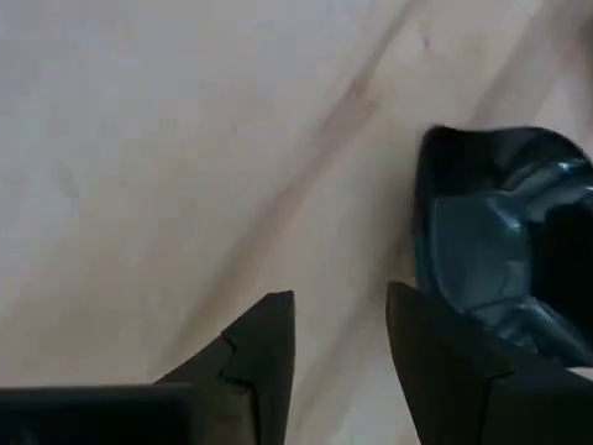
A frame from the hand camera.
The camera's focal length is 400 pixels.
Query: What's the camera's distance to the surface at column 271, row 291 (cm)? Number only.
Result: 13.9
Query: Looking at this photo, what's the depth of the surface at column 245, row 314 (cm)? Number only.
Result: 8.4
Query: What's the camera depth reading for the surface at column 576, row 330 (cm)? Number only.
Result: 14.3
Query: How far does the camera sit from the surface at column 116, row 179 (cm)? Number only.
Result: 12.5
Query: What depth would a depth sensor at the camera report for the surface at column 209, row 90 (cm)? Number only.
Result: 13.3
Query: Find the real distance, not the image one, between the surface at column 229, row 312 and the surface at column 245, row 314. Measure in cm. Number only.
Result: 5.3
